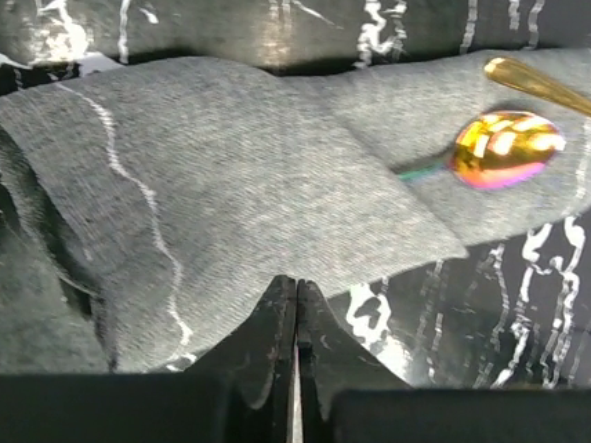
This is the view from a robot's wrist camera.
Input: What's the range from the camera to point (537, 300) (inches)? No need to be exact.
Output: Approximately 14 inches.
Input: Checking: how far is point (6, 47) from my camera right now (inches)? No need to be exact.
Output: 5 inches or so.
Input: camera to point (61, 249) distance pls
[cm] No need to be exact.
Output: That's 15 centimeters.
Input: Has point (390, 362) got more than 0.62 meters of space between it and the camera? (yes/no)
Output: no
